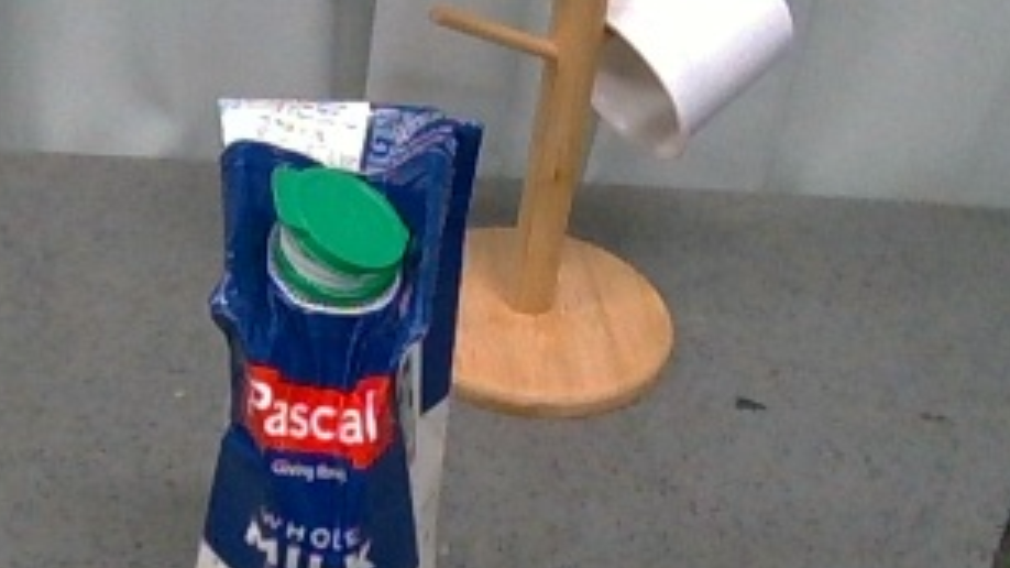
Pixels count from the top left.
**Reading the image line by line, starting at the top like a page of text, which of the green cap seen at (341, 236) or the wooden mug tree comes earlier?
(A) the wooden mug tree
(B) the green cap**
(B) the green cap

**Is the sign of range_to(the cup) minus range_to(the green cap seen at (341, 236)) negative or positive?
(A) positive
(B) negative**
(A) positive

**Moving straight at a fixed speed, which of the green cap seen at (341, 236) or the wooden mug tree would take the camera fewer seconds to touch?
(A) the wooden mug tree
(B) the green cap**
(B) the green cap

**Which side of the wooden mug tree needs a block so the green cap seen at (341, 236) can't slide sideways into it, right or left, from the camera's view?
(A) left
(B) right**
(A) left

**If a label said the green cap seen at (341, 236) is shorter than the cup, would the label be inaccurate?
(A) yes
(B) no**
(B) no

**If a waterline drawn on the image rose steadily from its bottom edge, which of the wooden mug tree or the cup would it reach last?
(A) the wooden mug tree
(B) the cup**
(B) the cup

